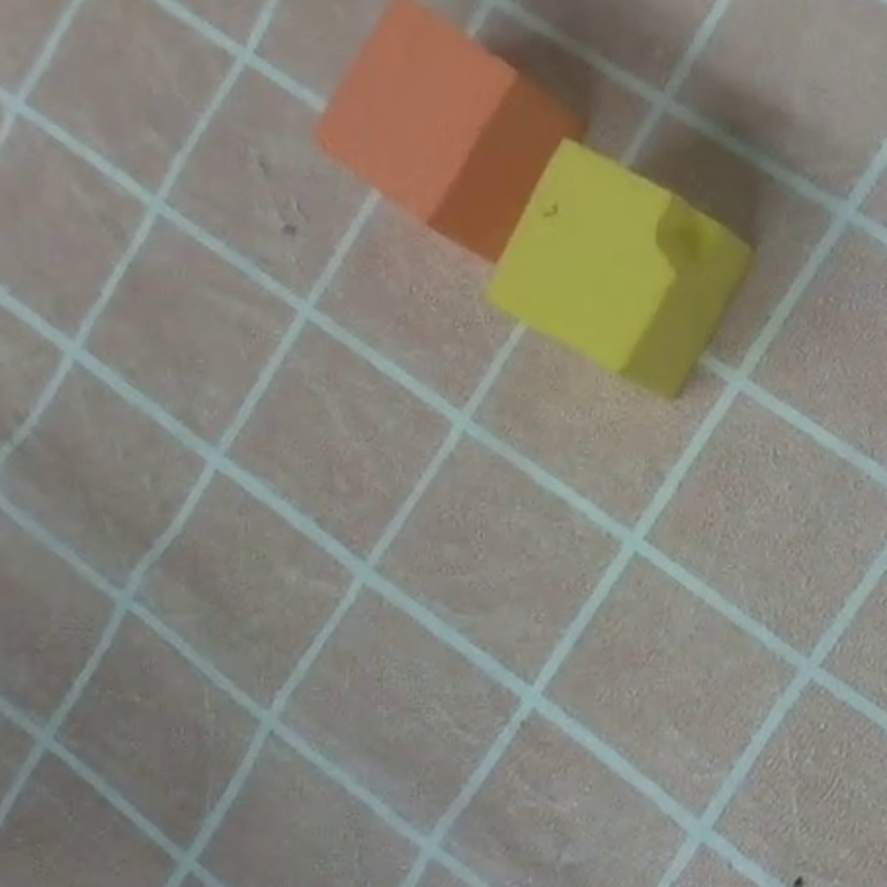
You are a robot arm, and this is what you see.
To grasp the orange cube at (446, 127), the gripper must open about 4.6 centimetres.
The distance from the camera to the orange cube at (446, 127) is 36.0 centimetres.
